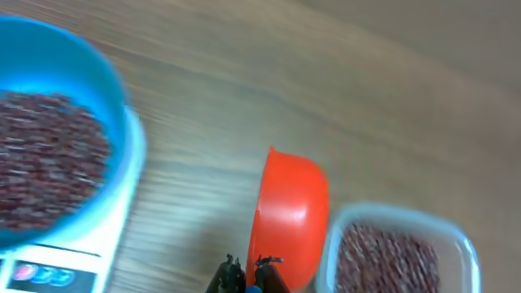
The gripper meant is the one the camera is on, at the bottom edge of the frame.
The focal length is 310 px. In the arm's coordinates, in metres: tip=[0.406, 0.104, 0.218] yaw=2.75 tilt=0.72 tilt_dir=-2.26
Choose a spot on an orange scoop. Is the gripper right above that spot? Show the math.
Orange scoop: pixel (288, 221)
Where the gripper would land: (202, 256)
Offset right in the picture ≈ 0.016 m
Offset up in the picture ≈ 0.019 m
Picture right, in the arm's axes = (cos(yaw), sin(yaw)) = (cos(2.75), sin(2.75)) = (-0.924, 0.382)
Picture up, in the arm's axes = (-sin(yaw), cos(yaw)) = (-0.382, -0.924)
Move = offset right × picture right + offset up × picture up = 0.016 × (-0.924, 0.382) + 0.019 × (-0.382, -0.924) = (-0.022, -0.011) m
Goal = tip + move = (0.406, 0.104) + (-0.022, -0.011) = (0.384, 0.093) m
Length of the move = √((-0.022)² + (-0.011)²) = 0.025 m
Lined up (within 0.02 m)? 0.025 ≥ 0.02, so no
